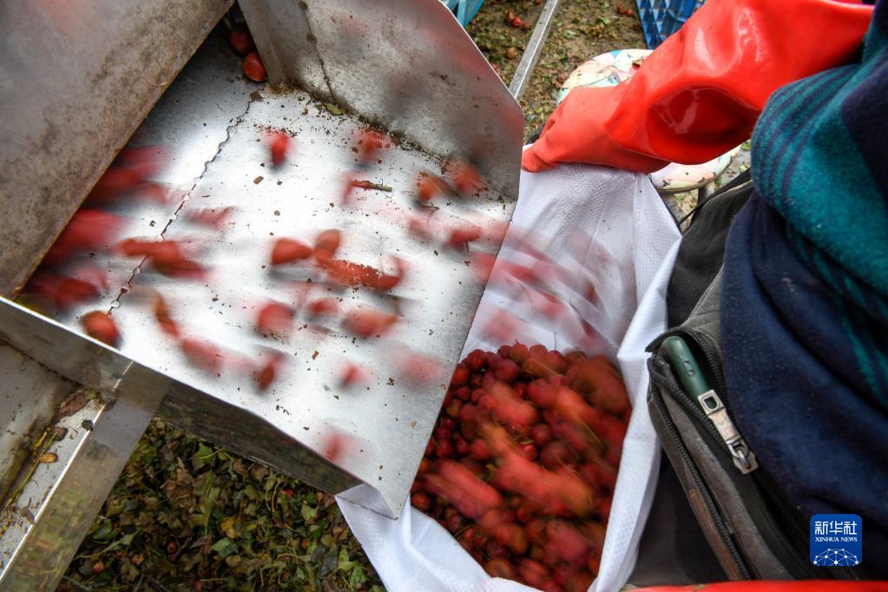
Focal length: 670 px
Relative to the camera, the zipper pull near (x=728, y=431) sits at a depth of 17 in.
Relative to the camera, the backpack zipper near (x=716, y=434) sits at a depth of 18 in.
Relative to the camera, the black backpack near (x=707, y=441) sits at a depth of 18 in.
